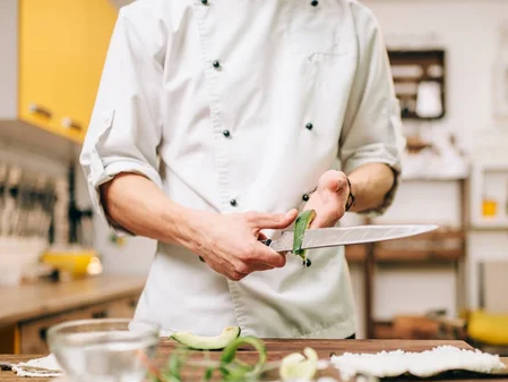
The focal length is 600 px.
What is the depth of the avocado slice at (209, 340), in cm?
88.3
